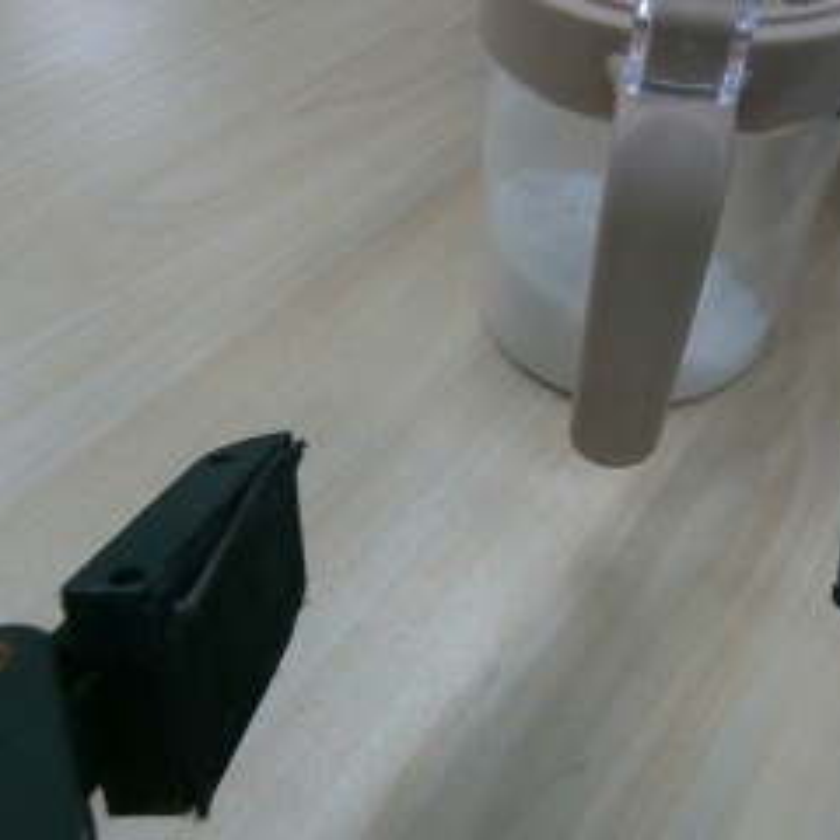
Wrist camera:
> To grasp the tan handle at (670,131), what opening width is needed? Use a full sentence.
The width of the tan handle at (670,131) is 0.7 inches.
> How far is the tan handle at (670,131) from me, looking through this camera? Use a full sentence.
Along the camera's viewing axis, the tan handle at (670,131) is 4.3 inches out.
